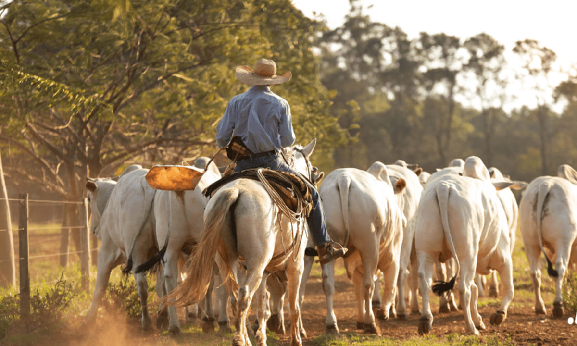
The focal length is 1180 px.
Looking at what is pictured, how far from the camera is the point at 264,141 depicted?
11867 millimetres

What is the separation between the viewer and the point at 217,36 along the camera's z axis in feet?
84.1

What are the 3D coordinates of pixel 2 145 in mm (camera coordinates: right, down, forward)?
(-5985, -569, 24781)

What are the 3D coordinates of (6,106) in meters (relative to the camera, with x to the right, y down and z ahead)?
(-4.61, -1.08, 19.34)

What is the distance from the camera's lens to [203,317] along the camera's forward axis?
49.9ft

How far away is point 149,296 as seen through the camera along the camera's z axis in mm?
17359

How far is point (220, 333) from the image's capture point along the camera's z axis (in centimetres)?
1475

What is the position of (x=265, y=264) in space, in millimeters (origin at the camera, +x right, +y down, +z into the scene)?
(-201, 808, 10437)

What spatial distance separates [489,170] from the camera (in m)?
23.0

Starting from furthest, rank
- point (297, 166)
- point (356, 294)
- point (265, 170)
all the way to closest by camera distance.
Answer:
1. point (356, 294)
2. point (297, 166)
3. point (265, 170)

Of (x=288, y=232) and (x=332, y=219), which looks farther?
(x=332, y=219)

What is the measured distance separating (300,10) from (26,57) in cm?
1256

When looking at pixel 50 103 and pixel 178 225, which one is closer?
pixel 178 225

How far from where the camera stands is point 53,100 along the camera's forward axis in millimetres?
18391

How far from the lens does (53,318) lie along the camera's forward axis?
51.4 feet

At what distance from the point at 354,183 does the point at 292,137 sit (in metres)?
3.24

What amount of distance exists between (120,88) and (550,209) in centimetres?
1060

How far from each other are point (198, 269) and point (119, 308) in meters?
6.90

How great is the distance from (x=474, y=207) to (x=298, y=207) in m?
4.18

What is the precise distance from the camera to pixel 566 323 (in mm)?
16172

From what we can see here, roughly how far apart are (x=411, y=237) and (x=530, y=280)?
7733mm

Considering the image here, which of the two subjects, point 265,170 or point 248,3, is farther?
point 248,3

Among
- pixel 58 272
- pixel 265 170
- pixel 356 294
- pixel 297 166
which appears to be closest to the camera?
pixel 265 170
